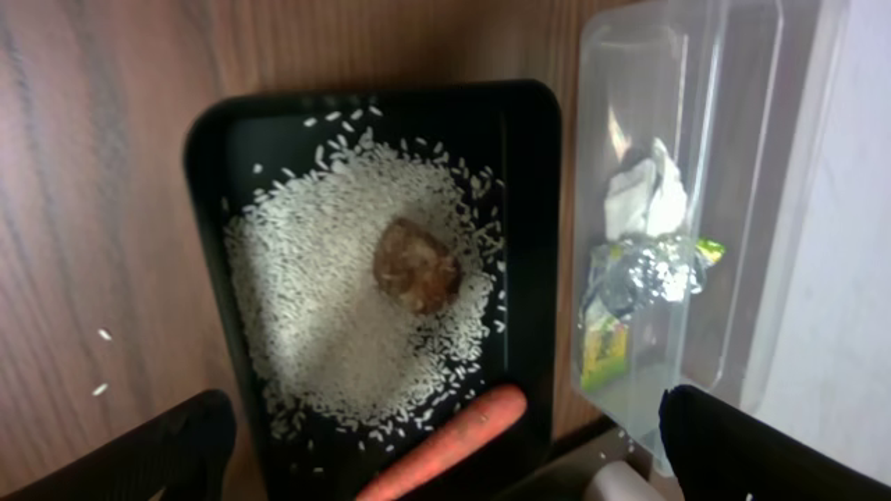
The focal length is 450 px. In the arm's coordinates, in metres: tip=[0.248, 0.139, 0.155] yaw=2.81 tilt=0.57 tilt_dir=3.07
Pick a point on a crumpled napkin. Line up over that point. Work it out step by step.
Crumpled napkin: at (643, 194)
Where the gripper would land: (275, 233)
Gap right in the image ≈ 0.261 m
Gap up in the image ≈ -0.001 m
Image right, in the arm's axes = (cos(yaw), sin(yaw)) = (cos(2.81), sin(2.81)) = (-0.946, 0.326)
Image up, in the arm's axes = (-sin(yaw), cos(yaw)) = (-0.326, -0.946)
Move = gap right * image right + gap up * image up = 0.261 * (-0.946, 0.326) + (-0.001) * (-0.326, -0.946) = (-0.247, 0.086) m
New position = tip + move = (0.248, 0.139) + (-0.247, 0.086) = (0.001, 0.225) m
Distance to move = sqrt((-0.247)^2 + 0.086^2) = 0.262 m
Already lined up (within 0.02 m)? 0.262 >= 0.02, so no
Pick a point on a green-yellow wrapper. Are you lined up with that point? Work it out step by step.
Green-yellow wrapper: at (600, 347)
Where the gripper would land: (275, 233)
Gap right in the image ≈ 0.236 m
Gap up in the image ≈ -0.125 m
Image right, in the arm's axes = (cos(yaw), sin(yaw)) = (cos(2.81), sin(2.81)) = (-0.946, 0.326)
Image up, in the arm's axes = (-sin(yaw), cos(yaw)) = (-0.326, -0.946)
Move = gap right * image right + gap up * image up = 0.236 * (-0.946, 0.326) + (-0.125) * (-0.326, -0.946) = (-0.183, 0.195) m
New position = tip + move = (0.248, 0.139) + (-0.183, 0.195) = (0.065, 0.334) m
Distance to move = sqrt((-0.183)^2 + 0.195^2) = 0.267 m
Lined up (within 0.02 m)? 0.267 >= 0.02, so no
